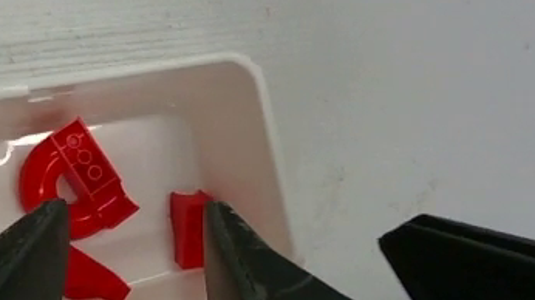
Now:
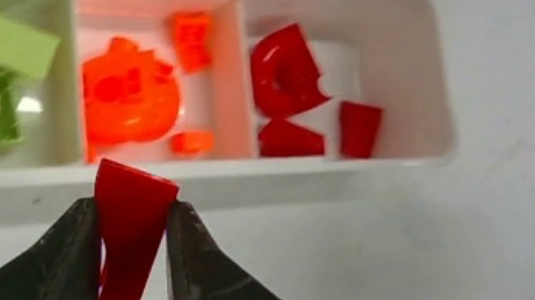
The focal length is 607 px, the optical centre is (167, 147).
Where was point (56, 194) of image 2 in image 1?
out of view
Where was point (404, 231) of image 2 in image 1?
out of view
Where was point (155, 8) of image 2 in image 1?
out of view
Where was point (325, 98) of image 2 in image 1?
[134, 205]
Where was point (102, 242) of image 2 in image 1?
moved
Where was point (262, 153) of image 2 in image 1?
hidden
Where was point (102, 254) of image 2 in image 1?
moved
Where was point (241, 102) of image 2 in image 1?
out of view
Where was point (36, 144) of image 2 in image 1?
out of view
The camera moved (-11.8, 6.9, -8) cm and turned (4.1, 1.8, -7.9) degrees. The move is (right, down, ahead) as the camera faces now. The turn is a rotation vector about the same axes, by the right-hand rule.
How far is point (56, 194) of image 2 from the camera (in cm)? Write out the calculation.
Match in image 1: out of view, so can't triangulate
Depth by eye ≈ 29.3 cm
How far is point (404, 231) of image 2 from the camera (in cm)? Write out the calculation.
Match in image 1: out of view, so can't triangulate
Depth by eye ≈ 37.8 cm
